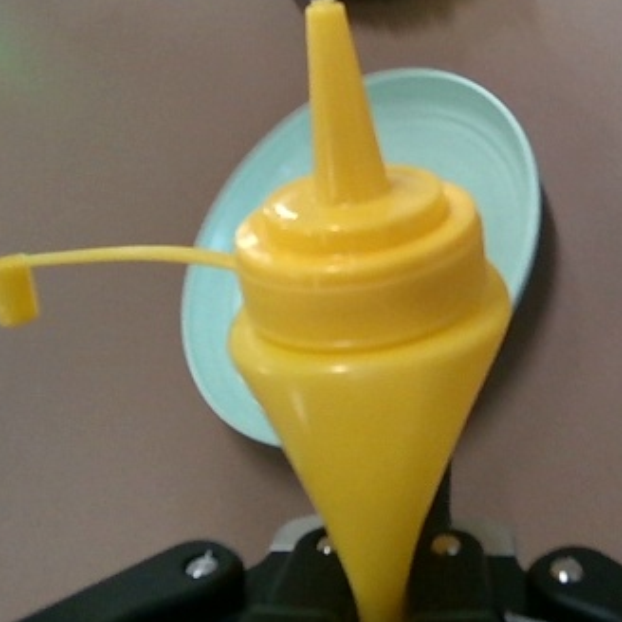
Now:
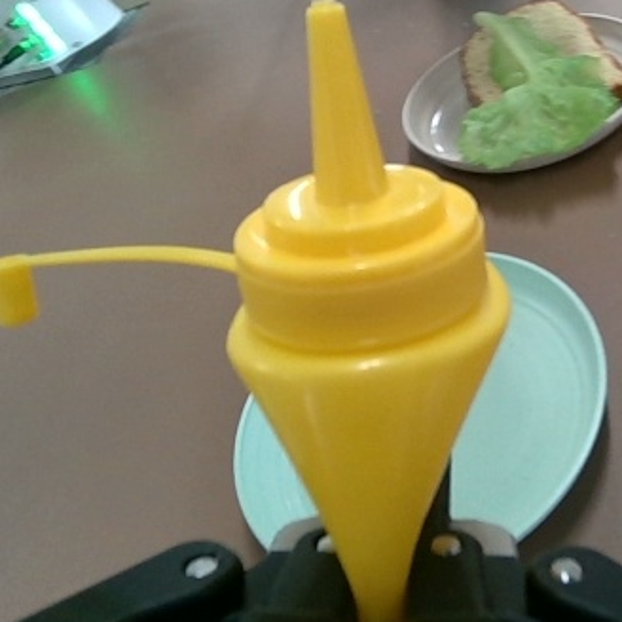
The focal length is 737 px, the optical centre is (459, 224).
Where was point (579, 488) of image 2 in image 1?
[535, 286]
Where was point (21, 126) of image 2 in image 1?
out of view
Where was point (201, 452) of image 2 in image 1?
[162, 356]
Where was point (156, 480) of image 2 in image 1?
[127, 396]
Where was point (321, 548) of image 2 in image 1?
on the gripper
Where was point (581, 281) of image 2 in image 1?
[496, 76]
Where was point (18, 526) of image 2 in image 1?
[10, 475]
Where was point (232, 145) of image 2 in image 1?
[108, 37]
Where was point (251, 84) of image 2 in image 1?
out of view
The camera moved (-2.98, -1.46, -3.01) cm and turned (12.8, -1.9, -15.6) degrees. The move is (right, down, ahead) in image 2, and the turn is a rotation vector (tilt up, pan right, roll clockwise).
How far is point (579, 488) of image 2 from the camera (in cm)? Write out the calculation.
Match in image 1: (535, 286)
Lens distortion: small
Corrected for the turn = (535, 286) rotated by (-12.8, 1.9, 15.6) degrees = (520, 479)
Parallax in x = 520 - 579 = -59 px
Pixels from centre = 520 - 459 = 61 px
Depth = (focal length × move right - pixels from centre × move ahead) / parallax = (737 × (-2.98) - 61 × (-3.01)) / (-59) = (-2196.26 - (-183.61)) / (-59) = -2012.65 / (-59) = 34.1 cm
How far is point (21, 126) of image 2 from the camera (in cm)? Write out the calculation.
Match in image 1: out of view, so can't triangulate
Estimated depth ≈ 90.8 cm
